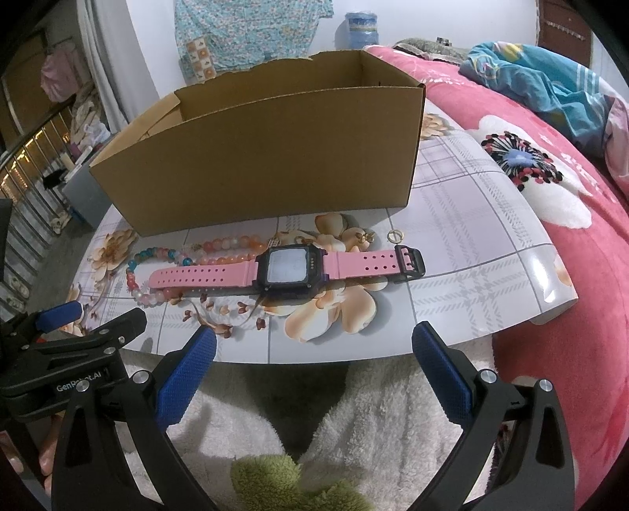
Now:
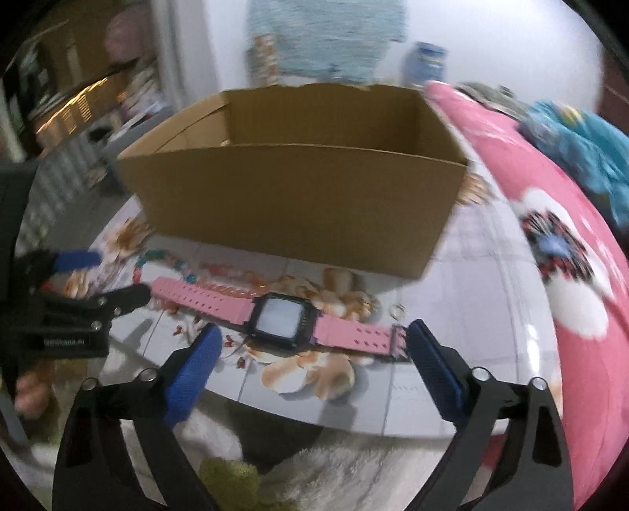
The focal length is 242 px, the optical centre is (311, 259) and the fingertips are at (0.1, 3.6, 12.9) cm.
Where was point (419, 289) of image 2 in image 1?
[408, 213]
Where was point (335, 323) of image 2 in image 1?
[341, 257]
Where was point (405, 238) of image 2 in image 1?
[383, 167]
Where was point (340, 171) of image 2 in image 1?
[310, 116]
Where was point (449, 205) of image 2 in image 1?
[417, 126]
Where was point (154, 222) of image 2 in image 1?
[136, 225]
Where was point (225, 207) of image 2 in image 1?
[207, 182]
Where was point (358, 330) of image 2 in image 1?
[365, 258]
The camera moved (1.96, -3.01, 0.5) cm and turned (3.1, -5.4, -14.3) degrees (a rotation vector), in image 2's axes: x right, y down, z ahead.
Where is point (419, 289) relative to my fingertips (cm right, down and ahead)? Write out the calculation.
Match in image 1: (408, 213)
Lens distortion: too large to triangulate
Depth by eye ~ 18.7 cm
Right of the camera ~ 9.0 cm
Down from the camera ~ 2.5 cm
From the fingertips = (right, down, depth) - fingertips = (9.0, 2.5, 18.7) - (0.1, 3.6, 12.9) = (8.9, -1.1, 5.8) cm
Would the fingertips close on that exact spot? no
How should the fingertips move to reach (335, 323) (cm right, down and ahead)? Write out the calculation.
Match in image 1: (341, 257)
Lens distortion: small
Without the rotation = (341, 257) rotated by (-3.1, 5.4, 14.3) degrees = (362, 281)
Shift in y = 281 - 323 = -42 px
Pixels from centre = 281 - 259 = 22 px
Depth = (focal length * move down - pixels from centre * move ahead) / shift = (242 * (-3.01) - 22 * 0.5) / (-42) = (-728.42 - 11) / (-42) = -739.42 / (-42) = 17.6 cm
Right of the camera ~ 1.8 cm
Down from the camera ~ 4.8 cm
From the fingertips = (right, down, depth) - fingertips = (1.8, 4.8, 17.6) - (0.1, 3.6, 12.9) = (1.7, 1.2, 4.7) cm
Would the fingertips close on that exact spot? no
